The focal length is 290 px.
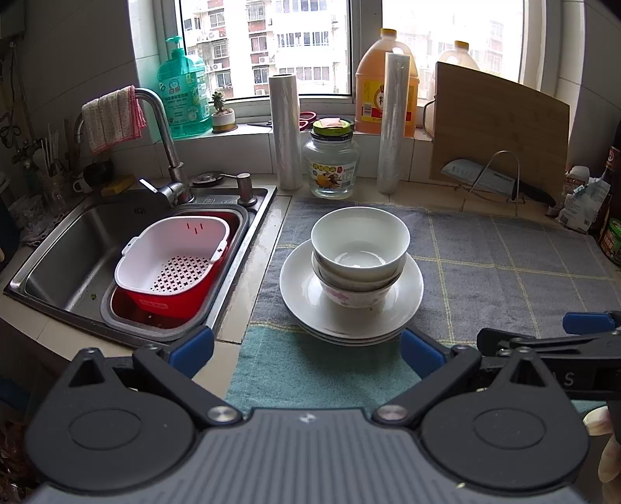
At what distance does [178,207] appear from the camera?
0.601 m

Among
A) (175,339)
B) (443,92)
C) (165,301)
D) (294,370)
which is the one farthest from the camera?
(443,92)

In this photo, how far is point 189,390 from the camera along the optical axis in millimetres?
66

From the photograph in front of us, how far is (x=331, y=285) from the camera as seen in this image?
0.311 meters

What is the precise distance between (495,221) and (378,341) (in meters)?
0.420

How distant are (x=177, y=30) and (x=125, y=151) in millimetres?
370

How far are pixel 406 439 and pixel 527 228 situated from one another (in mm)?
645

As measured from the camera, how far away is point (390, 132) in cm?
50.8

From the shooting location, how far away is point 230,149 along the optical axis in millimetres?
649

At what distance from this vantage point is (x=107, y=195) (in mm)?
661

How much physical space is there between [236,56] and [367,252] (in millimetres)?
650

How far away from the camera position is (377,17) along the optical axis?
1.511 feet

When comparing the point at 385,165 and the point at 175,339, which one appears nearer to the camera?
the point at 175,339

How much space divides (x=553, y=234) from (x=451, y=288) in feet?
1.207

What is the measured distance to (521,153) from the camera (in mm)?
459

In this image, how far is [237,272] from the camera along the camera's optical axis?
431 millimetres

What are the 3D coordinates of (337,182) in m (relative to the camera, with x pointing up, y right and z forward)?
(0.153, 0.059, 0.553)

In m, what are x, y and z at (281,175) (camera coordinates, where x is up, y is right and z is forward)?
(0.182, -0.055, 0.599)

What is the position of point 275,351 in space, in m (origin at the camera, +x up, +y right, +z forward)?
(-0.108, -0.038, 0.332)

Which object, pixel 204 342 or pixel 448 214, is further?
pixel 448 214

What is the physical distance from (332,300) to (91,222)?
29.68 inches

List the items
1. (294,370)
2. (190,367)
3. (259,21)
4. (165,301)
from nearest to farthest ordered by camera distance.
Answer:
(190,367) < (294,370) < (165,301) < (259,21)

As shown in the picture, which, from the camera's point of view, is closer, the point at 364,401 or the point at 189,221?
the point at 364,401
